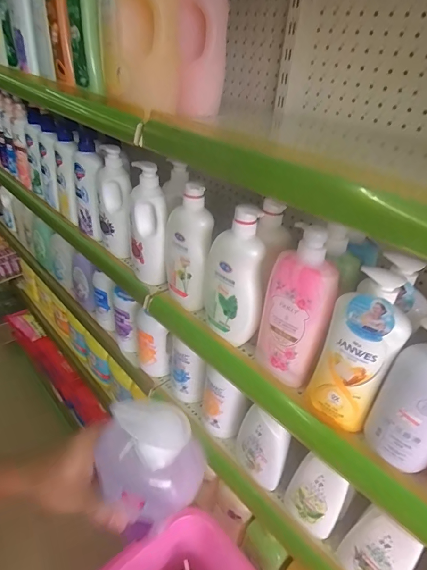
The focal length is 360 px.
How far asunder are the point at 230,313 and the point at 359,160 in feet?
1.251

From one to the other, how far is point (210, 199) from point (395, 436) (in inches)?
15.63

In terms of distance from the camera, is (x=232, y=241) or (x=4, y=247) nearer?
(x=232, y=241)

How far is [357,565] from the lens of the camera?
22.12 inches

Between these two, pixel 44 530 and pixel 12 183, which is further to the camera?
pixel 12 183

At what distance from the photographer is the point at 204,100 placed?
25.91 inches

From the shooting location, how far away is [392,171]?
0.630 metres

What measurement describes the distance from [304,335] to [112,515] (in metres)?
0.302

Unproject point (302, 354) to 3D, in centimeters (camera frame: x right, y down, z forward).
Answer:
(12.4, 9.7, 50.3)

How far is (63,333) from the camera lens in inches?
53.36

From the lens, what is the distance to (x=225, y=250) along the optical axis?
53.4 centimetres

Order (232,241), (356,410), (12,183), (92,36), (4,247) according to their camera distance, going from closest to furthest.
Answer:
(356,410) < (232,241) < (92,36) < (12,183) < (4,247)

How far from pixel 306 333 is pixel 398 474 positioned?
203 millimetres

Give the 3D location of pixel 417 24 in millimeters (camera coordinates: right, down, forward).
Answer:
(303, -386, 537)

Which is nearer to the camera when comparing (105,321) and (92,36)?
(92,36)

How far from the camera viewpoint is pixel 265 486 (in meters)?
0.688

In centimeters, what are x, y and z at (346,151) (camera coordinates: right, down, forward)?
(24.9, -25.0, 67.8)

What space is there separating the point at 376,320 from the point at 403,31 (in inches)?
18.44

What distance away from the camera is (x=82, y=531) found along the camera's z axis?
3.102ft

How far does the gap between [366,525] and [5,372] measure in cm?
161.7

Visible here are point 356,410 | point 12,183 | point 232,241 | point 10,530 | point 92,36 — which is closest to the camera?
point 356,410

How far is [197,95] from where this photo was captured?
25.02 inches

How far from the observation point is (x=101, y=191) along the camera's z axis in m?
0.769
